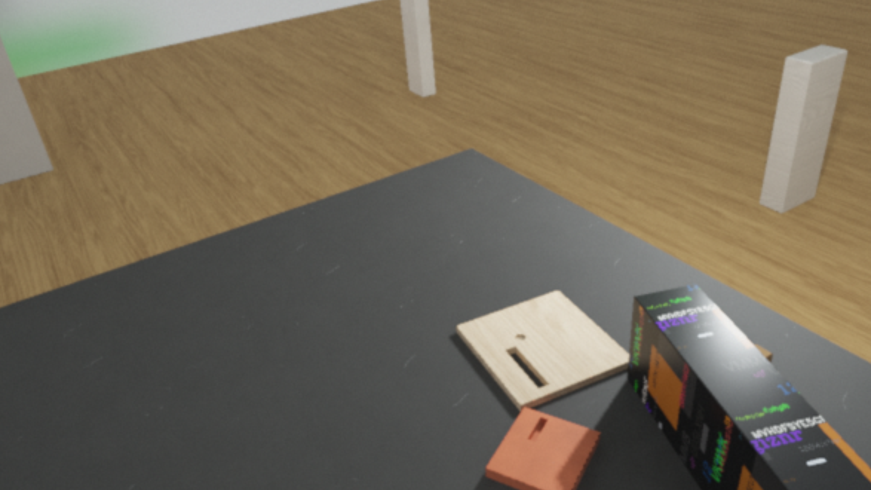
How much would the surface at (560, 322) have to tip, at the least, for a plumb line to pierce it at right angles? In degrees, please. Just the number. 0
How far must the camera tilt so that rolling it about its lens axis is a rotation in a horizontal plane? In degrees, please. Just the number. 59
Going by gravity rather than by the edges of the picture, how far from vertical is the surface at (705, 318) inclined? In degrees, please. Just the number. 90
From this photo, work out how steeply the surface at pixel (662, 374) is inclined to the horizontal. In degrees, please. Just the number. 90
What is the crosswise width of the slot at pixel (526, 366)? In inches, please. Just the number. 0.5
